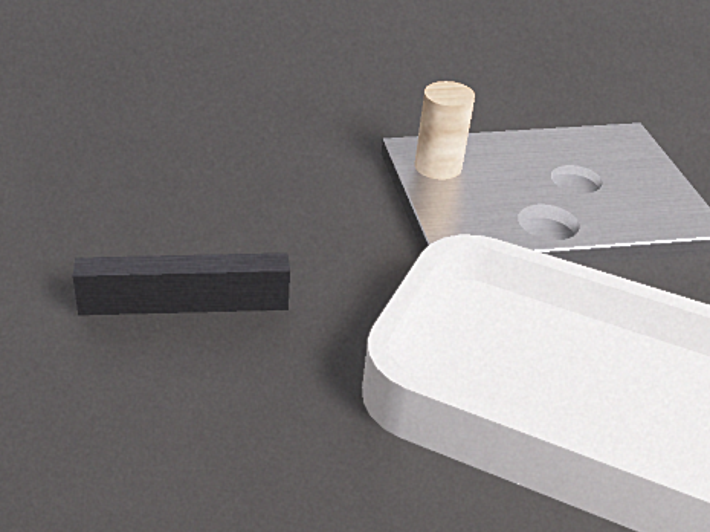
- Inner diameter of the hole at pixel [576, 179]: 2.0 cm
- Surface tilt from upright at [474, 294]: 90°
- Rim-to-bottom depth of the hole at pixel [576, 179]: 0.4 cm
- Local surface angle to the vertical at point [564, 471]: 0°
